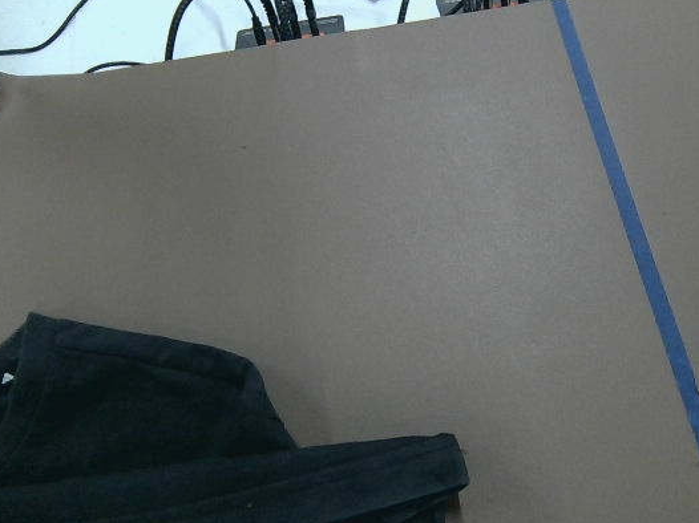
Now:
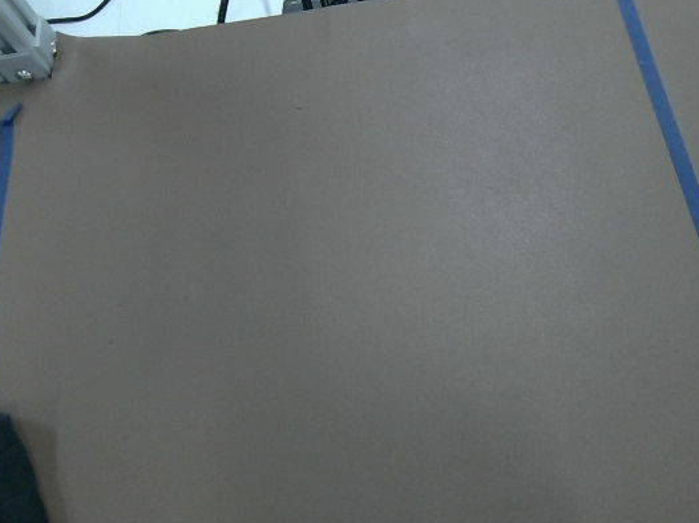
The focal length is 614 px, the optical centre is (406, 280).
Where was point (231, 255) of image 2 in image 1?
[174, 299]
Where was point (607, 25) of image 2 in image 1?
[552, 61]
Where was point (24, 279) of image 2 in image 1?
out of view
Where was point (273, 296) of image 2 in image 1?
[215, 341]
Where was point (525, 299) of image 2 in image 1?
[469, 340]
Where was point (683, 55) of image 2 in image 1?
[626, 90]
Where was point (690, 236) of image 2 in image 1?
[632, 274]
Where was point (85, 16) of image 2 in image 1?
[37, 47]
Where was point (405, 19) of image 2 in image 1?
[352, 55]
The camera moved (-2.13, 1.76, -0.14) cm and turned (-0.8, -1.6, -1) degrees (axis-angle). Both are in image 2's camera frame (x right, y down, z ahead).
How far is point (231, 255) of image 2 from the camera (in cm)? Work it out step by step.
Same point in image 1: (174, 299)
Lens distortion: small
Without the rotation = (174, 299) rotated by (0.8, 1.6, 1) degrees = (193, 286)
Shift in x = 193 - 231 = -38 px
Pixels from centre = 193 - 406 = -213 px
Depth = (focal length · move right - pixels from centre · move ahead) / shift = (614 · (-2.13) - (-213) · (-0.14)) / (-38) = (-1307.82 - 29.82) / (-38) = -1337.64 / (-38) = 35.2 cm
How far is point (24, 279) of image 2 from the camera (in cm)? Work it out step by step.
Same point in image 1: out of view, so can't triangulate
Depth ≈ 34.6 cm
